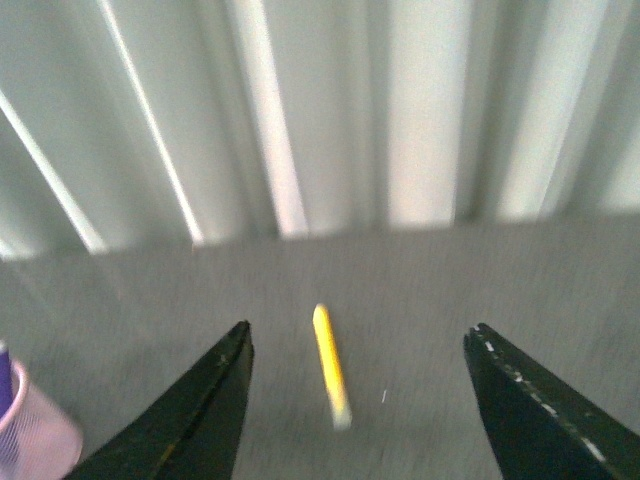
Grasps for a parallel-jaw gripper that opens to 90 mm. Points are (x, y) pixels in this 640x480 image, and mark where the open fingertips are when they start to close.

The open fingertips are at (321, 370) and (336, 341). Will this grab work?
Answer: No

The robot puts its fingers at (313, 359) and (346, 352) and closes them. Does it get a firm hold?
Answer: Yes

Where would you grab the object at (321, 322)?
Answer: [[311, 359], [348, 351]]

